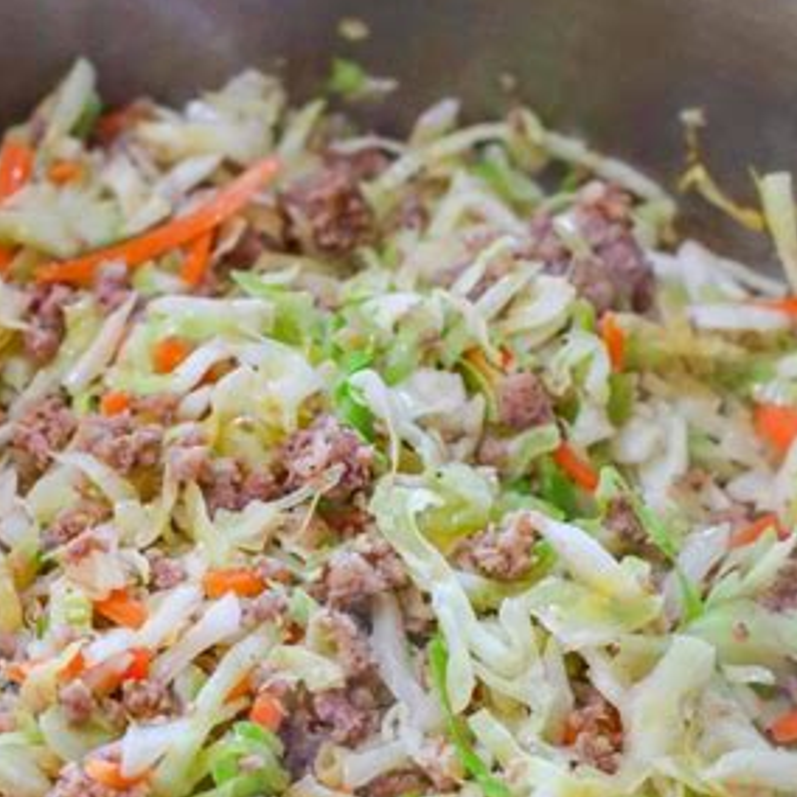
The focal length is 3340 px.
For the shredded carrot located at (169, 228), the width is 5 mm.
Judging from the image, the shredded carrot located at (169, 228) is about 52 mm long.
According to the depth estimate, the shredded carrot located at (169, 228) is 651 mm from the camera.
